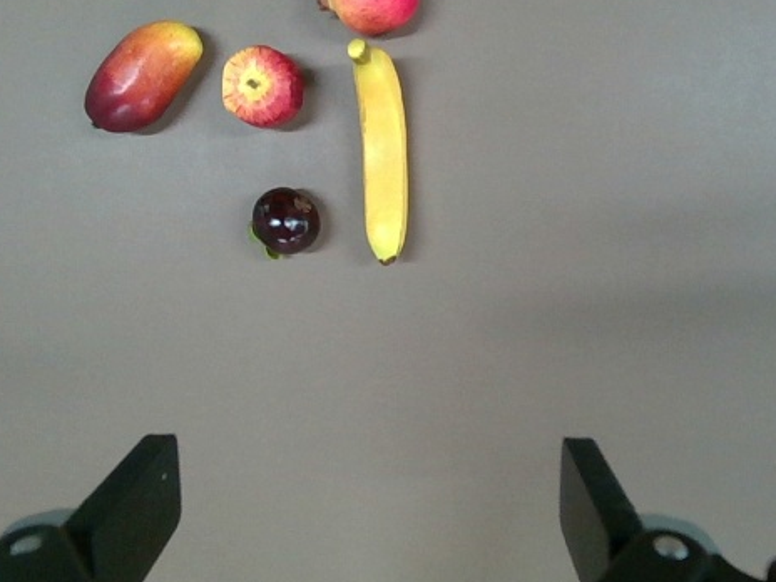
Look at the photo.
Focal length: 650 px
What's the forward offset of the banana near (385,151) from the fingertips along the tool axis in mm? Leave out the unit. 402
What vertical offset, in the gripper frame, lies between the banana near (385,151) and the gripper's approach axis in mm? up by 92
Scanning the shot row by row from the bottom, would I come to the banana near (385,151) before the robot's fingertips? no
